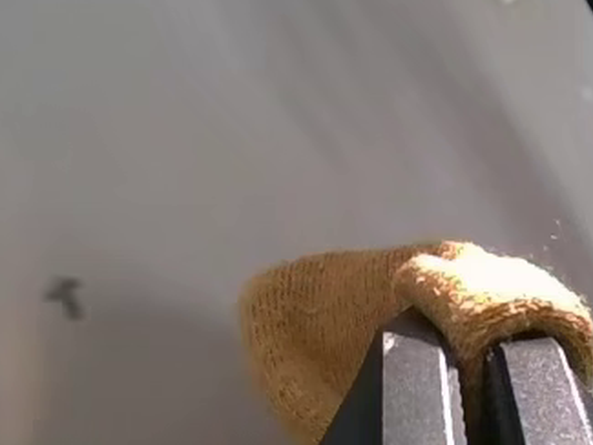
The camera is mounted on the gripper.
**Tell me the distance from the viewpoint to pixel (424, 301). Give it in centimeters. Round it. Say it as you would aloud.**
eight centimetres

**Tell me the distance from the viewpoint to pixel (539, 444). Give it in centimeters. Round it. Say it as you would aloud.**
six centimetres

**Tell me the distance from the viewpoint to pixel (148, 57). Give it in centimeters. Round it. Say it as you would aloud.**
eighteen centimetres

